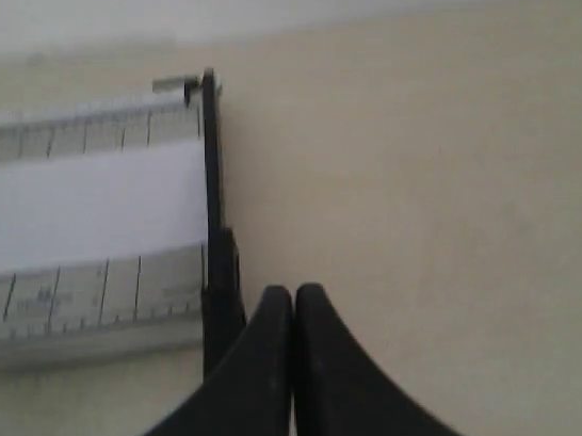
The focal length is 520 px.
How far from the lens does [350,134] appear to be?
1.509 feet

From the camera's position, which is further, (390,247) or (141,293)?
(390,247)

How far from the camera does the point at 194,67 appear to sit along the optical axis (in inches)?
21.89

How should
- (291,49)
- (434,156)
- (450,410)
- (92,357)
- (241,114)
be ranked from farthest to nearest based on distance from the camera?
(291,49), (241,114), (434,156), (92,357), (450,410)

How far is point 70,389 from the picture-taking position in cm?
33.1

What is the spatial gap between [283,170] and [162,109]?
115 millimetres

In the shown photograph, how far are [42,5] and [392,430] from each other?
56.7cm

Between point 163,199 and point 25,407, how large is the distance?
0.152 metres

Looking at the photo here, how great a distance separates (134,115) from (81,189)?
0.273 ft

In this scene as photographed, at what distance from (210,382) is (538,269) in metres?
0.325

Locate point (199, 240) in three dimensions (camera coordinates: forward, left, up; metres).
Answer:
(0.349, 0.060, -0.015)

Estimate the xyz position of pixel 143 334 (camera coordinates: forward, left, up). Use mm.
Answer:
(308, 84, -66)

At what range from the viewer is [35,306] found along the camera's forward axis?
12.88 inches

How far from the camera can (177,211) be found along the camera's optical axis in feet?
1.211

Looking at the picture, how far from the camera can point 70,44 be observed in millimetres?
549

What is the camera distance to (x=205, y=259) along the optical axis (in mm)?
337

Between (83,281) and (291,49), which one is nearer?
(83,281)

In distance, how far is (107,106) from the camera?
0.477m

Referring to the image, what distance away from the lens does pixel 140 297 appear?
324 millimetres

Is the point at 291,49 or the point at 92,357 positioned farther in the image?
the point at 291,49

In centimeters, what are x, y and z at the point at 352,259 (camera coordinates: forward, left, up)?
(37.2, -4.3, -2.9)

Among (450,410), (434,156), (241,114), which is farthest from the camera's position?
(241,114)

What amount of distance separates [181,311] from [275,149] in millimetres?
190
